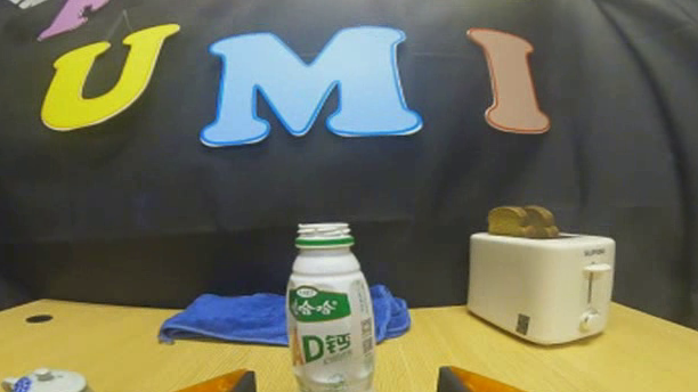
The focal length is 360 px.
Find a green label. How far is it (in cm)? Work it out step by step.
Location: (319, 307)
Edges: (289, 304), (348, 304)
Apparent span = 348 - 289 = 59 px
True span ≈ 4.3 cm
Depth = focal length · true span / apparent span = 360 · 4.3 / 59 = 26.2 cm
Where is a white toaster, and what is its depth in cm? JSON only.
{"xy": [540, 287], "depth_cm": 41.2}
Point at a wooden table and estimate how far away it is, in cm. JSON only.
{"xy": [639, 372], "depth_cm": 28.7}
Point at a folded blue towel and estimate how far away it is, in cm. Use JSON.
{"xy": [264, 317], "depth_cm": 52.1}
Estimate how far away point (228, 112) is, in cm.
57.6
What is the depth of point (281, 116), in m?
0.589
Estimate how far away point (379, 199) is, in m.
0.629
